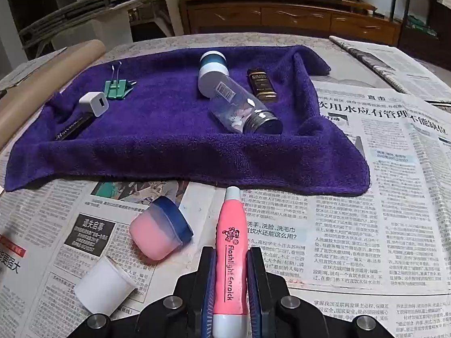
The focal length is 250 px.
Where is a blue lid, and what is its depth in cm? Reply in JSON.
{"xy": [176, 219], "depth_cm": 15.1}
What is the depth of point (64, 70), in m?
0.398
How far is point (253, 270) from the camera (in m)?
0.096
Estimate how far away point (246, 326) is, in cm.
10.1
